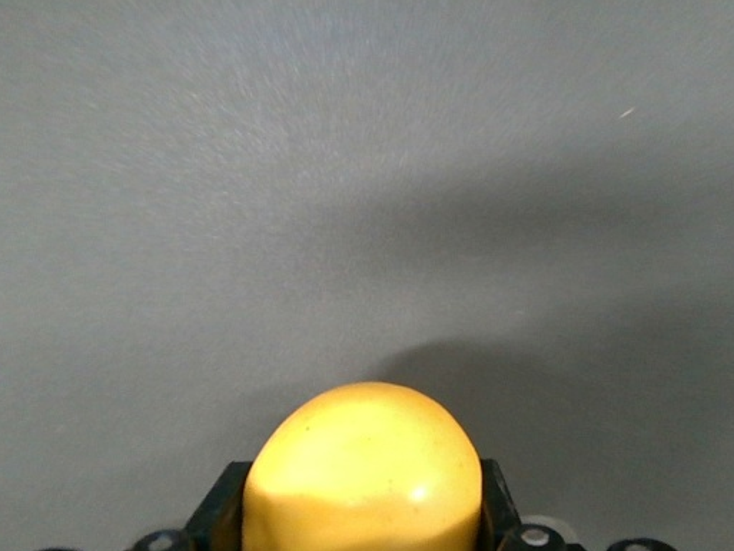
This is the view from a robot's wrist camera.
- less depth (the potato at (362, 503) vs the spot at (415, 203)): The potato at (362, 503)
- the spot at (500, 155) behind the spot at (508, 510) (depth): 47 mm
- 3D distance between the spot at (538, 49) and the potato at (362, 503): 137 mm
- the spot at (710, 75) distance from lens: 162 mm
